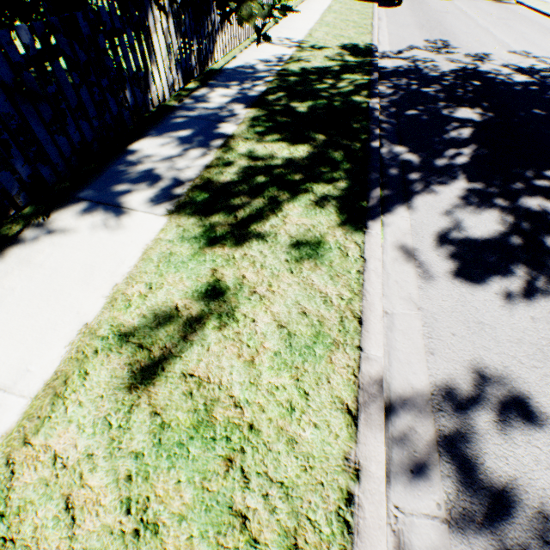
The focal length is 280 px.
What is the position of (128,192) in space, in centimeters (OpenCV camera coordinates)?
(-158, -88, 296)

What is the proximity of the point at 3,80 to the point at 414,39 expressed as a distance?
11.5m

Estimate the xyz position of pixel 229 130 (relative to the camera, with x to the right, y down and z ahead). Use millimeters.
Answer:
(-659, -2117, 4020)

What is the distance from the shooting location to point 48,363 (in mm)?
1791

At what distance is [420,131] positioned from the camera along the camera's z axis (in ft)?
15.1

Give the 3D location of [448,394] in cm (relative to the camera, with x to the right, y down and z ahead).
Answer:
(121, 84, 192)

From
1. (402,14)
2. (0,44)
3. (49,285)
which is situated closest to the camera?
(49,285)

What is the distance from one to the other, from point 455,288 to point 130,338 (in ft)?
9.01

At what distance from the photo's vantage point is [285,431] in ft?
5.30

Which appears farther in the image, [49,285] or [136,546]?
[49,285]

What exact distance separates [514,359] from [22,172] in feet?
15.3

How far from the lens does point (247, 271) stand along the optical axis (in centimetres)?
236

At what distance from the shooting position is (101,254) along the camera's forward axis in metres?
2.40

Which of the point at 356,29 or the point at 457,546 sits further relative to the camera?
the point at 356,29

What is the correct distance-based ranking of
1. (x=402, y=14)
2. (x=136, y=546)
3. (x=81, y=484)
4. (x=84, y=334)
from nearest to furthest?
(x=136, y=546) → (x=81, y=484) → (x=84, y=334) → (x=402, y=14)

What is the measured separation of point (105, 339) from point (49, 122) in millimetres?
2526

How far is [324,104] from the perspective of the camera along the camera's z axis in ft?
15.8

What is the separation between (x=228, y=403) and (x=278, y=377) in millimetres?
349

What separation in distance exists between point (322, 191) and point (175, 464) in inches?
111

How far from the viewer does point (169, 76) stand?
15.2 feet

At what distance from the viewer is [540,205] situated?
3.41 m

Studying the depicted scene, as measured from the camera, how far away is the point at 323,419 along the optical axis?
167 centimetres

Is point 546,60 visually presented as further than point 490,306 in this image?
Yes
